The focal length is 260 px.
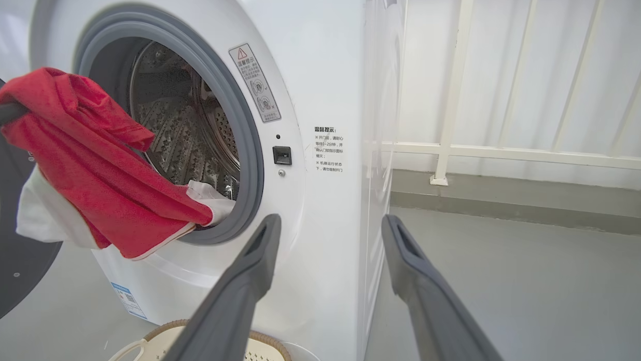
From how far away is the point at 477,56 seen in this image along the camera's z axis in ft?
3.231

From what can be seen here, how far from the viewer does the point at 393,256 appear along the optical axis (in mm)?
88

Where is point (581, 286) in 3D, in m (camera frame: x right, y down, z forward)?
(0.722, 0.292, 0.643)

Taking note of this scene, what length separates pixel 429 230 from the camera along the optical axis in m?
0.930

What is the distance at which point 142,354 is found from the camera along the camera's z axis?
0.420 metres

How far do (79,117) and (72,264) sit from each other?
97.3cm

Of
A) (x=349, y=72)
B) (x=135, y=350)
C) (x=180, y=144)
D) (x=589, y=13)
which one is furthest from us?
(x=589, y=13)

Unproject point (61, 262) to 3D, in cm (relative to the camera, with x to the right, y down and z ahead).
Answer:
(-93.7, 29.2, 86.2)

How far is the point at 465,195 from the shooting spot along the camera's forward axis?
1.018 m

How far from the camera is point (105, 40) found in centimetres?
32.7

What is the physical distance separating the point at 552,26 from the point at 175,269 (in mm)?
1357

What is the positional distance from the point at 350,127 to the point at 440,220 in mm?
898

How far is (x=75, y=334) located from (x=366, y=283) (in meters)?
0.772

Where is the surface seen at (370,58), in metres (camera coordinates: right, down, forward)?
(0.044, -0.109, 0.234)

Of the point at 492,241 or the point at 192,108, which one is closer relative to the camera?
the point at 192,108

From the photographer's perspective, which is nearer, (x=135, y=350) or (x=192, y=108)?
(x=135, y=350)

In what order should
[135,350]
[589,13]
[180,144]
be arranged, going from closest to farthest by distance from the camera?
[135,350]
[180,144]
[589,13]

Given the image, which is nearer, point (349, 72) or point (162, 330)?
point (349, 72)

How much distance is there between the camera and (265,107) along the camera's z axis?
0.287 metres

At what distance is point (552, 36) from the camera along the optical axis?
0.884m

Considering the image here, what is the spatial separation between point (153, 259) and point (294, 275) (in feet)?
1.016

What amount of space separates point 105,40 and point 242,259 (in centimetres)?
40.6

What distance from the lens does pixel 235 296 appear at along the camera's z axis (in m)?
0.068
